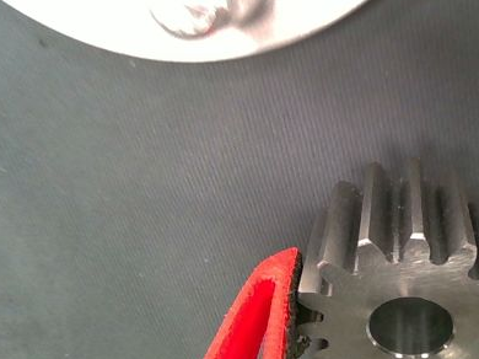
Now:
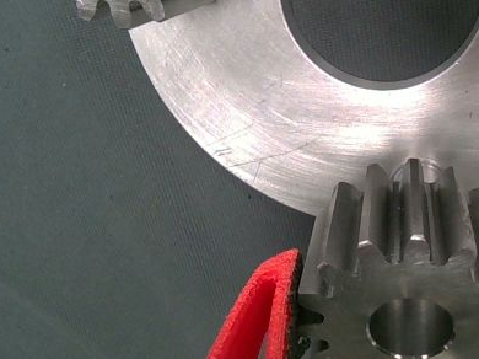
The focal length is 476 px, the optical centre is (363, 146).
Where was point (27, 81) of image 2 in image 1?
out of view
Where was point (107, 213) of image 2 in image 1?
out of view
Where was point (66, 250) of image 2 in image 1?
out of view
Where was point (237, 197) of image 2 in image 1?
[27, 44]
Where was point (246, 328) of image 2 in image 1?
on the gripper
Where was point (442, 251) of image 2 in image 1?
on the gripper
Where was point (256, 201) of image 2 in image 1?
[51, 47]
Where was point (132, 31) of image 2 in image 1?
out of view
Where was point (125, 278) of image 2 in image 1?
out of view
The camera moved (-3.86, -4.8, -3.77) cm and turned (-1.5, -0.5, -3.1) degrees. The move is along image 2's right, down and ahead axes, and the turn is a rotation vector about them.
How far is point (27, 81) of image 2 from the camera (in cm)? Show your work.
Same point in image 1: out of view, so can't triangulate
Depth by eye ≈ 14.2 cm
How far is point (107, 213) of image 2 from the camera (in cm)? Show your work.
Same point in image 1: out of view, so can't triangulate
Depth by eye ≈ 16.0 cm
